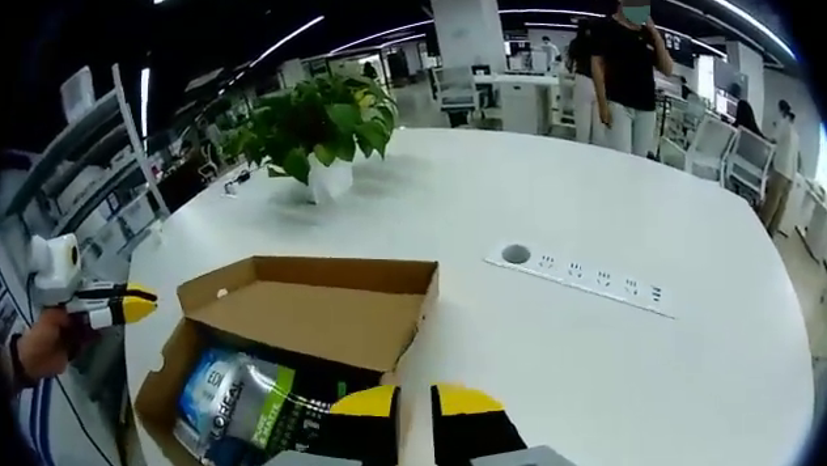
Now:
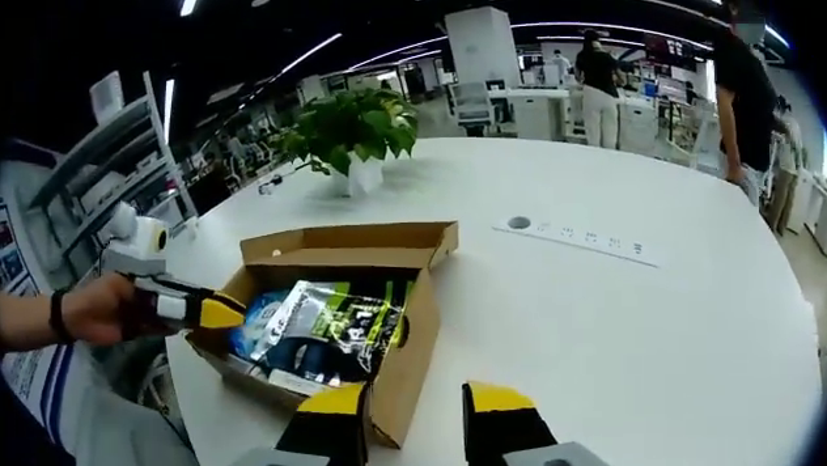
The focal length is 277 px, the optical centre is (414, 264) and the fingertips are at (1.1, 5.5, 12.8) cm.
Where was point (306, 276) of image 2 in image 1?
[253, 348]
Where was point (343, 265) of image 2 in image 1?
[293, 339]
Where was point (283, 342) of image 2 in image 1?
[226, 440]
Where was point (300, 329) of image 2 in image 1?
[242, 427]
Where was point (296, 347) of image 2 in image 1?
[240, 453]
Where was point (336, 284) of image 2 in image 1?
[281, 371]
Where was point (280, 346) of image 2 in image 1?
[224, 445]
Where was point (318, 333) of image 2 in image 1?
[260, 441]
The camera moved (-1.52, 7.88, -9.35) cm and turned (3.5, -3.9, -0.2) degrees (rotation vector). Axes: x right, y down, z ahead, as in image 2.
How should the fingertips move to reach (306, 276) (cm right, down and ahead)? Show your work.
Same point in image 1: (253, 348)
Lens distortion: too large to triangulate
Depth by eye: about 33.0 cm
Right of the camera: about -13.6 cm
Down from the camera: about 1.6 cm
From the fingertips = (right, down, depth) - fingertips = (-13.6, 1.6, 33.0) - (1.1, 5.5, 12.8) = (-14.7, -3.9, 20.2) cm
Between the fingers? no
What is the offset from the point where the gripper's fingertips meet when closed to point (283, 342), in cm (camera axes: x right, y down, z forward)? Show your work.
Same point in image 1: (226, 440)
Lens distortion: too large to triangulate
Depth by eye: about 25.1 cm
Right of the camera: about -13.4 cm
Down from the camera: about 7.9 cm
From the fingertips = (right, down, depth) - fingertips = (-13.4, 7.9, 25.1) - (1.1, 5.5, 12.8) = (-14.5, 2.4, 12.3) cm
Between the fingers? no
